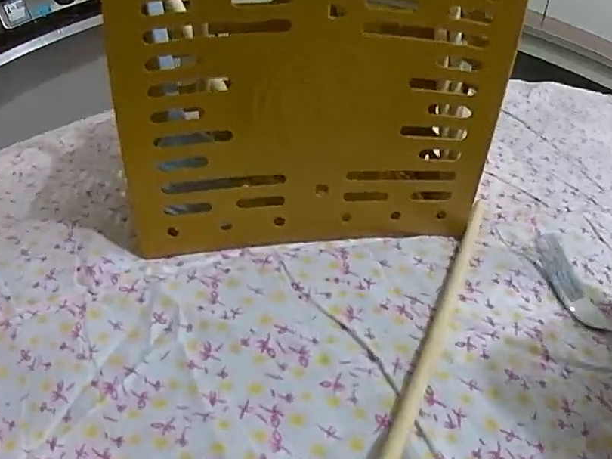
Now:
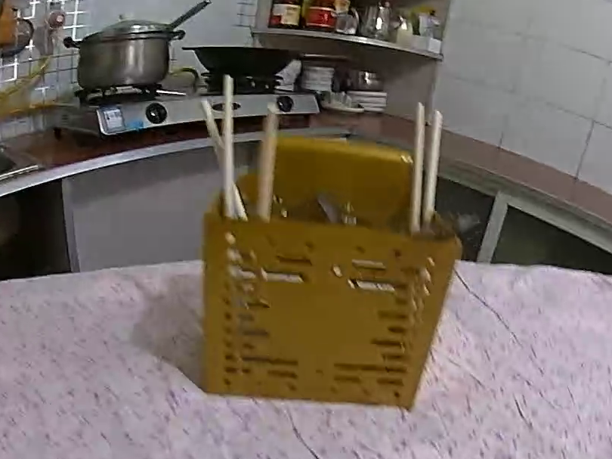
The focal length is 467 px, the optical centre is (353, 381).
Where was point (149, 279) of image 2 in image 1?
[58, 138]
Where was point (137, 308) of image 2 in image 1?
[40, 175]
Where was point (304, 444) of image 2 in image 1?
[317, 306]
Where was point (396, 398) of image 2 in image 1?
[442, 223]
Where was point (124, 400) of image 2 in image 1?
[19, 300]
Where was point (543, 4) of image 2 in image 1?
out of view
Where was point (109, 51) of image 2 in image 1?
out of view
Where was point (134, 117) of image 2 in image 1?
[39, 4]
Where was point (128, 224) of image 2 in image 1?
[51, 119]
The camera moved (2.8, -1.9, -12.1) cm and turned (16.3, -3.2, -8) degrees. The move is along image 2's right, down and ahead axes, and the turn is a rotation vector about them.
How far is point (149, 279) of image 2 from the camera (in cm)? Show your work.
In image 1: (58, 138)
Lens distortion: too large to triangulate
Estimated depth ≈ 42.0 cm
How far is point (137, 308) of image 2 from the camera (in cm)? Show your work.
In image 1: (40, 175)
Lens distortion: too large to triangulate
Estimated depth ≈ 37.9 cm
